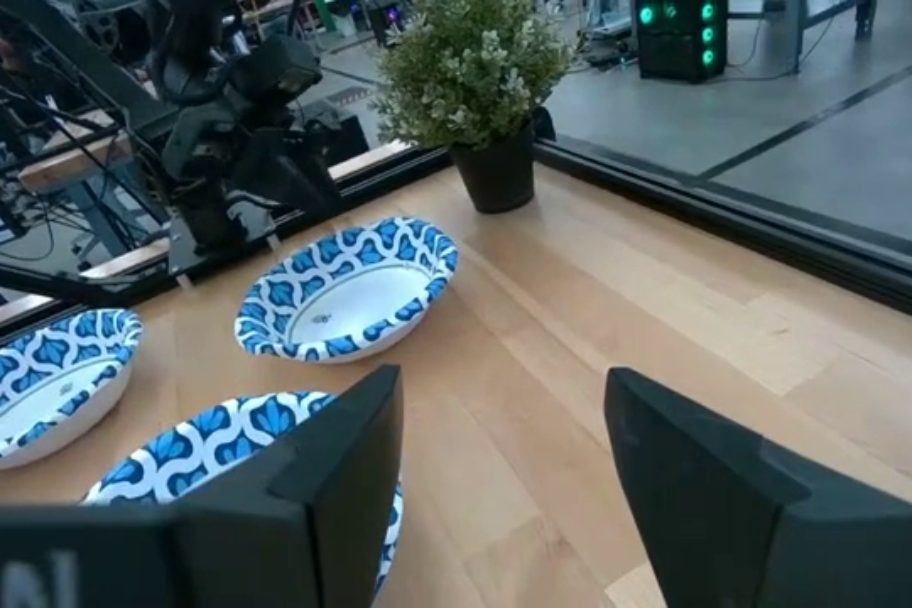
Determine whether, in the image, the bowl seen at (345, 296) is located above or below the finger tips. The bowl seen at (345, 296) appears above the finger tips in the image.
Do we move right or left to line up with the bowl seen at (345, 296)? From what I can see, left.
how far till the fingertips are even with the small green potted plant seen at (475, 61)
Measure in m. Looks like 0.388 meters.
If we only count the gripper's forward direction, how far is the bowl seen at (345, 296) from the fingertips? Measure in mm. Roughly 374 millimeters ahead of the tips.
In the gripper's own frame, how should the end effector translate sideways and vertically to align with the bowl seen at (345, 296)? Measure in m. Go 0.117 meters to the left and 0.112 meters down.
